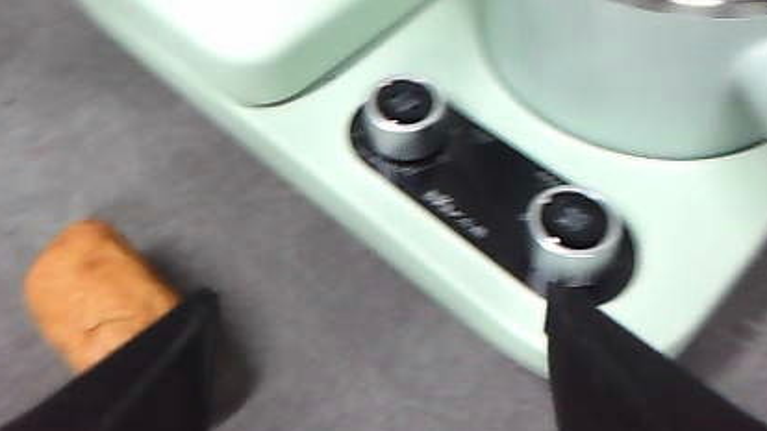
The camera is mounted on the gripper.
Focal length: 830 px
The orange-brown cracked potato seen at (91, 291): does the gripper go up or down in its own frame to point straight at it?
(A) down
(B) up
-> A
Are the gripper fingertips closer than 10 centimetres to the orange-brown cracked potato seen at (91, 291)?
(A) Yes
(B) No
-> B
